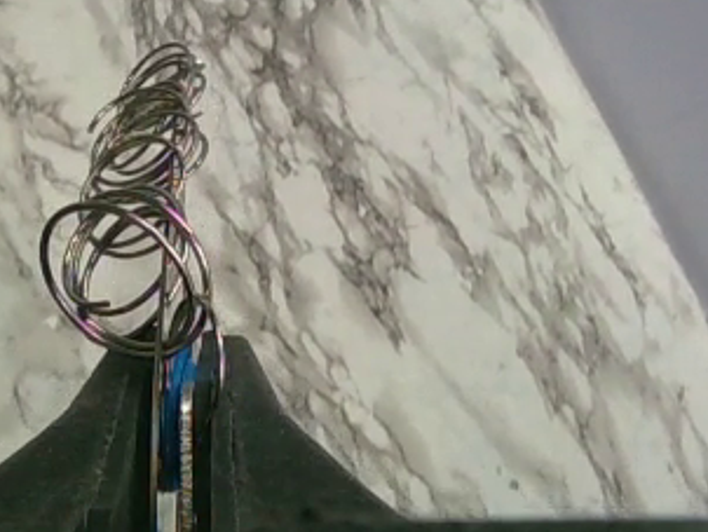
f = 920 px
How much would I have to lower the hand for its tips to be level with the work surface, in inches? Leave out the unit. 10.5
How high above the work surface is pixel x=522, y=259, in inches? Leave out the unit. 0.0
